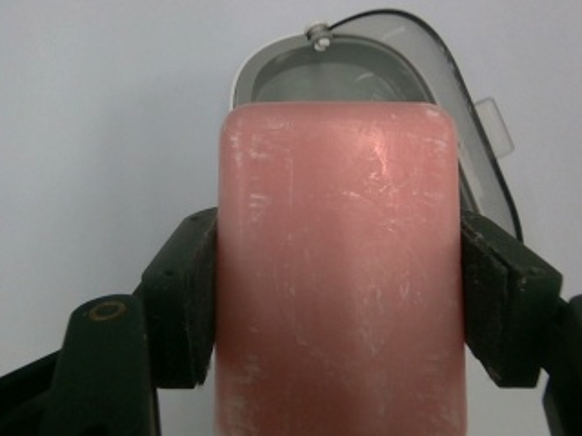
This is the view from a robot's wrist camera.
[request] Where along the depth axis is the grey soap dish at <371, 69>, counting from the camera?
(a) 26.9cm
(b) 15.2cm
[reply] (b) 15.2cm
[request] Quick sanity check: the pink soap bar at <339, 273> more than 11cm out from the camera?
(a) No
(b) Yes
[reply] (a) No
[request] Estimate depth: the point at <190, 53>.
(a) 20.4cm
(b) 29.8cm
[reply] (a) 20.4cm
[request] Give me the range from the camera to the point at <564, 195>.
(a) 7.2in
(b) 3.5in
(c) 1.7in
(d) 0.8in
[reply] (a) 7.2in
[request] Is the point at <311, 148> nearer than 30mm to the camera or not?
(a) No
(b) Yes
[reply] (a) No
